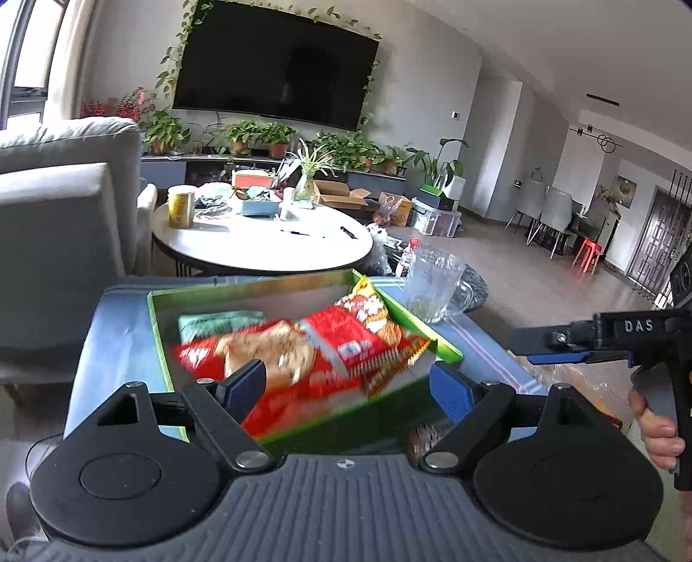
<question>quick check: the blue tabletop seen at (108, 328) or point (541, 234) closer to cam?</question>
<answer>the blue tabletop seen at (108, 328)</answer>
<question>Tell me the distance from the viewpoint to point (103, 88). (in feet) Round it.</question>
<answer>5ft</answer>
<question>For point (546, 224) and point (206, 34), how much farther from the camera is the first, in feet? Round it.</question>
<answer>6ft</answer>
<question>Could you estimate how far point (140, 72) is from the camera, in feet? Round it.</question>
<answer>5ft</answer>
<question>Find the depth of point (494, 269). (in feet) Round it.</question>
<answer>8ft</answer>
